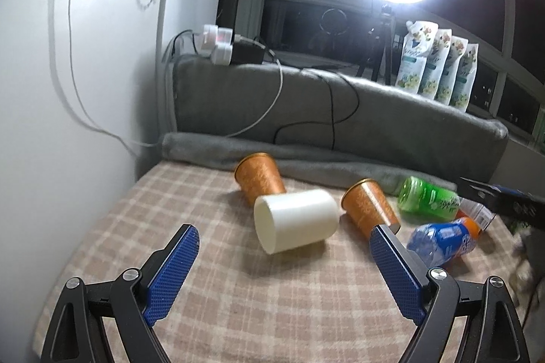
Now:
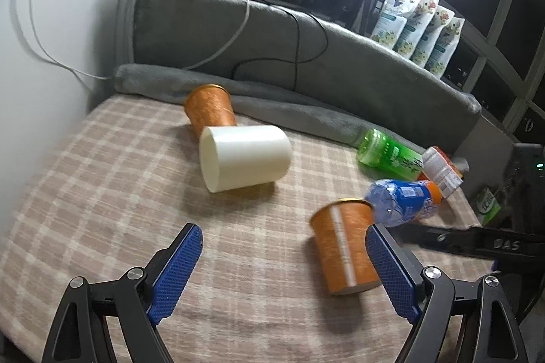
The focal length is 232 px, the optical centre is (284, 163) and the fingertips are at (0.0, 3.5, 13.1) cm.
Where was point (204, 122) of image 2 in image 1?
[256, 191]
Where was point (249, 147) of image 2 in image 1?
[301, 212]
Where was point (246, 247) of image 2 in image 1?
[304, 300]
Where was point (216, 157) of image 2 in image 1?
[273, 224]
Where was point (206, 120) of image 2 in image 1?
[257, 188]
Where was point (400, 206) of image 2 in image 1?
[441, 248]
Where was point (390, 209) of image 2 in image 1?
[432, 252]
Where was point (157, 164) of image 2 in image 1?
[214, 230]
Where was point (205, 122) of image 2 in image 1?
[257, 190]
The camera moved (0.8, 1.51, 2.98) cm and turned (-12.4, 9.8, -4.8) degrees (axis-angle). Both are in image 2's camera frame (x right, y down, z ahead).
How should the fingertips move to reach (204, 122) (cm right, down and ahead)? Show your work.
Same point in image 1: (256, 191)
Lens distortion: too large to triangulate
Depth by eye: about 27.9 cm
Right of the camera: about -10.1 cm
Down from the camera: about -5.1 cm
From the fingertips = (right, down, depth) - fingertips = (-10.1, -5.1, 27.9) - (0.0, 3.5, 13.1) = (-10.1, -8.6, 14.8) cm
Between the fingers? no
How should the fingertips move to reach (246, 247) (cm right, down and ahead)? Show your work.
Same point in image 1: (304, 300)
Lens distortion: too large to triangulate
Depth by eye: about 22.2 cm
Right of the camera: about -3.8 cm
Down from the camera: about 8.6 cm
From the fingertips = (right, down, depth) - fingertips = (-3.8, 8.6, 22.2) - (0.0, 3.5, 13.1) = (-3.8, 5.1, 9.1) cm
Between the fingers? no
